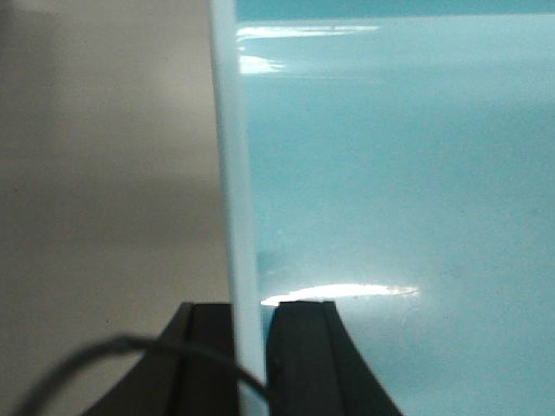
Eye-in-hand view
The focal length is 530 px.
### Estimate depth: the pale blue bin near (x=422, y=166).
roughly 0.185m

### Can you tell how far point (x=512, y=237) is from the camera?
roughly 0.184m

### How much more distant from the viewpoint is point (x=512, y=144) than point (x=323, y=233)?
roughly 0.028m

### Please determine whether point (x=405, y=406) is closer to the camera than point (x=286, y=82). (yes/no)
yes

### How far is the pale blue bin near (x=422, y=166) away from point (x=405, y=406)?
roughly 0.077m

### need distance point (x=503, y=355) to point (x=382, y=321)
roughly 0.039m

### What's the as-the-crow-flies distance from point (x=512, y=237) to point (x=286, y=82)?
roughly 0.092m

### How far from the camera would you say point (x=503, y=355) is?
roughly 0.169m

